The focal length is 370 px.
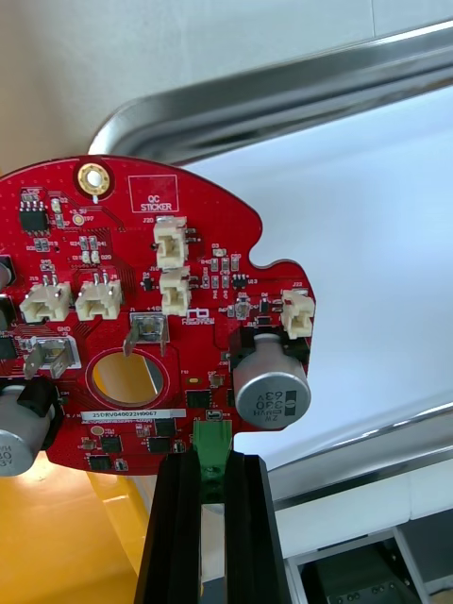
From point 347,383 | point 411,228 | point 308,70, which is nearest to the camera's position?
point 308,70

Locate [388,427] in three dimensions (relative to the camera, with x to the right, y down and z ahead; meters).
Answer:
(0.125, 0.099, 0.269)

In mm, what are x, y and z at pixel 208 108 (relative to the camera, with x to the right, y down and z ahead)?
(-4, -80, 159)

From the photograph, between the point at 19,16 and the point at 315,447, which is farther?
the point at 315,447

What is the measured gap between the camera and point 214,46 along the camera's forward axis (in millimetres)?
177

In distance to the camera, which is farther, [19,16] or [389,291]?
[389,291]

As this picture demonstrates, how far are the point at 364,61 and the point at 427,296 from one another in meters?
0.148

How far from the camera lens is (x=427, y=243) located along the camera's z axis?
0.225 meters

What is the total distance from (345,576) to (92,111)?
2.214 ft

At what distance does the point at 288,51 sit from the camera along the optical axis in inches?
7.15

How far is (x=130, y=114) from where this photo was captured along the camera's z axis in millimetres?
156

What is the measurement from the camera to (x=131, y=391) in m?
0.228

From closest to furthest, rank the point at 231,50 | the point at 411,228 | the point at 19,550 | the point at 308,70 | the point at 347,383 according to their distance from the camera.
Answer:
the point at 308,70
the point at 231,50
the point at 411,228
the point at 347,383
the point at 19,550

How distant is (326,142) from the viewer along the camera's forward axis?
0.644ft

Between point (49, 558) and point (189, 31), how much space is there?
36.5 cm

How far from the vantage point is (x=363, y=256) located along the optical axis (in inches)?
8.76

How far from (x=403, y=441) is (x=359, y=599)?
39.8 centimetres

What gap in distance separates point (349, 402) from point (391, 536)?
48.0 centimetres

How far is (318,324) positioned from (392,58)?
0.144 m

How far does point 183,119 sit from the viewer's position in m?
0.160

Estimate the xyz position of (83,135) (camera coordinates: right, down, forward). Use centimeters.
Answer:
(-6.7, -7.9, 18.4)

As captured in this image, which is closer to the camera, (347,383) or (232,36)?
(232,36)

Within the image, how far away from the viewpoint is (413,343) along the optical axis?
249 mm
